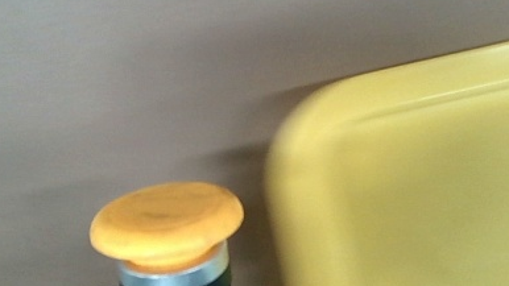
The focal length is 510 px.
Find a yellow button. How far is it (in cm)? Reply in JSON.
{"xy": [162, 228], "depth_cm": 13.0}
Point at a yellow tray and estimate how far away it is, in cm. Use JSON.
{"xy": [452, 193], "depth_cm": 20.6}
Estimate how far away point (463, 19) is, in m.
0.193
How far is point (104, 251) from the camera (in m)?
0.132
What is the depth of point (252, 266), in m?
0.216
